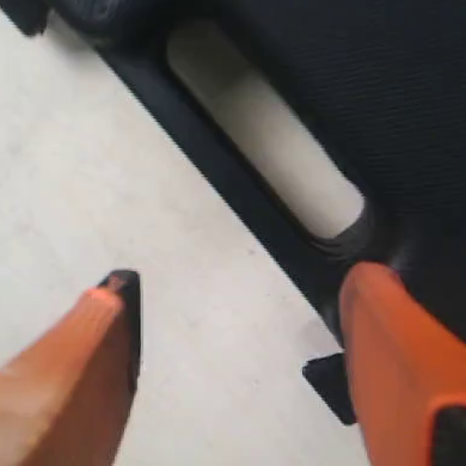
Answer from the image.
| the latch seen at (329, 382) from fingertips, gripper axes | Right: 29 millimetres, down: 74 millimetres and forward: 64 millimetres. |
